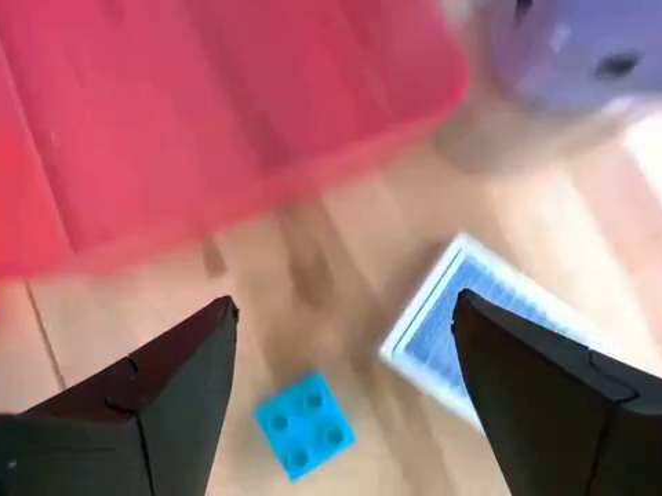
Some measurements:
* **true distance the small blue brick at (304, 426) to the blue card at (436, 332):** 2.7 inches
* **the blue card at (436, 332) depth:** 7.7 inches
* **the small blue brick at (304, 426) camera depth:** 7.1 inches
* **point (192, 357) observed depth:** 2.9 inches
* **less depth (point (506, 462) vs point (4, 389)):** Point (506, 462)
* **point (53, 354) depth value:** 7.6 inches
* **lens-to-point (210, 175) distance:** 8.4 inches
